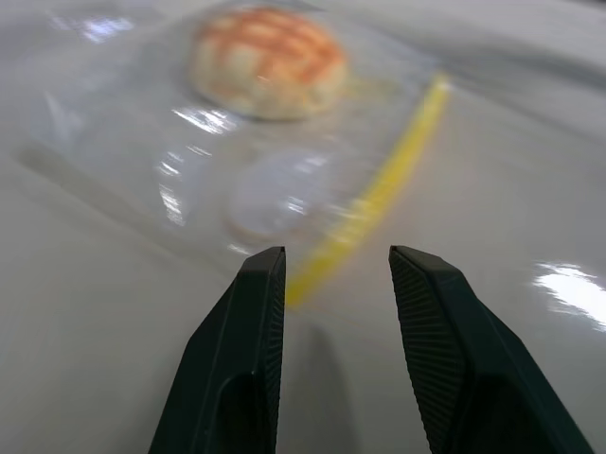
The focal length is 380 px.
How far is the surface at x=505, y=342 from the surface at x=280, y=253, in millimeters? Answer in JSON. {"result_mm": 55}
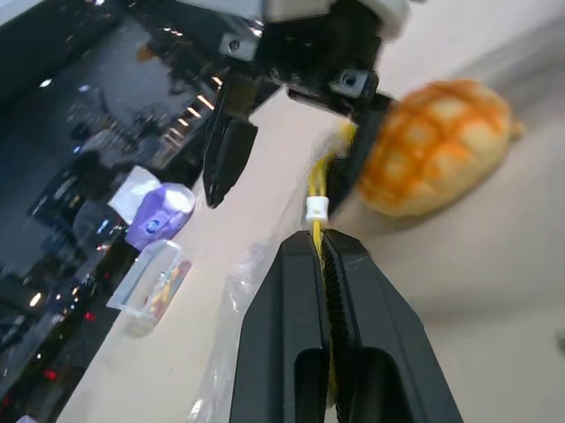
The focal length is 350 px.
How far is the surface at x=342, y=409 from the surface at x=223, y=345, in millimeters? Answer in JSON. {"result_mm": 206}
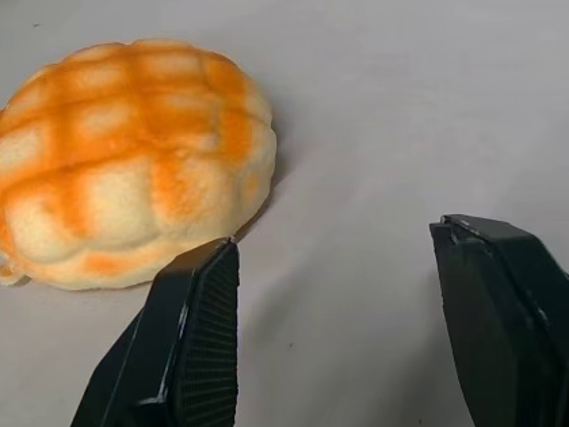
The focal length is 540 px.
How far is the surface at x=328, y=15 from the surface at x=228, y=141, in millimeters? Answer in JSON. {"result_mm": 103}
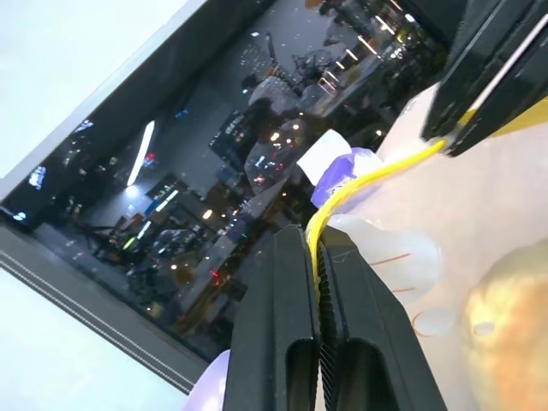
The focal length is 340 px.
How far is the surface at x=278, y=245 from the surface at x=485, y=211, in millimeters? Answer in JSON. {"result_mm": 285}
